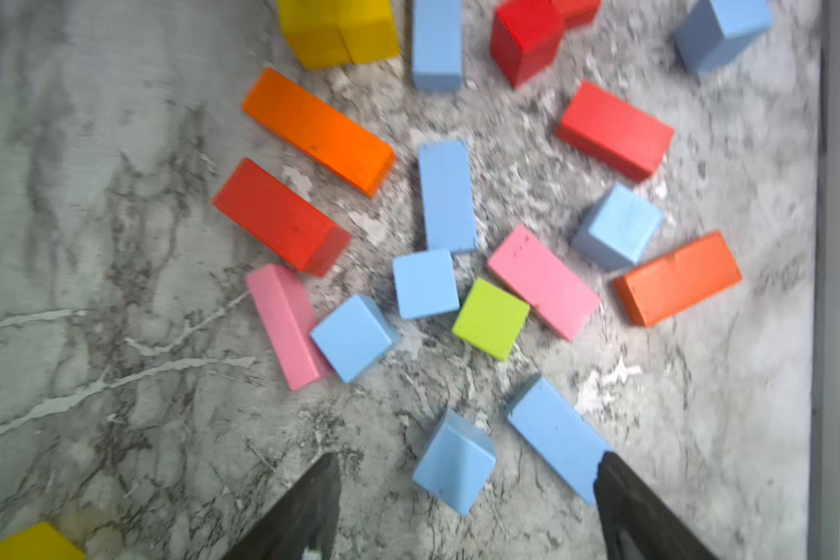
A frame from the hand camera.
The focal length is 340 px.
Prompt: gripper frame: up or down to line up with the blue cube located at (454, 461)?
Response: down

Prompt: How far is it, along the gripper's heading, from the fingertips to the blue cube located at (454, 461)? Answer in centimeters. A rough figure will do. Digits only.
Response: 4

